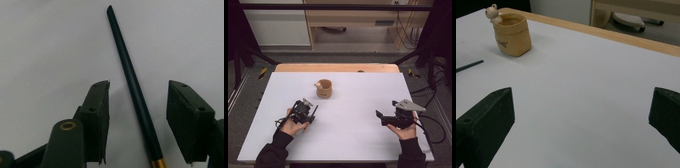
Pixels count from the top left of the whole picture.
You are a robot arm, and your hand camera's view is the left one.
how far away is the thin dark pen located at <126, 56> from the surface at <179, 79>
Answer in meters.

Around 0.039 m.

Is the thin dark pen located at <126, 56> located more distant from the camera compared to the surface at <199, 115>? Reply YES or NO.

YES.

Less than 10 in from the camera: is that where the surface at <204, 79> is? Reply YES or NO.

YES.

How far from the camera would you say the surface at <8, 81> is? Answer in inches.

The camera is 5.2 in from the surface at <8, 81>.

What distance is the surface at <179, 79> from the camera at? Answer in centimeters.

12.0 cm from the camera.

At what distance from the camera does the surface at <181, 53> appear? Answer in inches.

About 4.9 in from the camera.

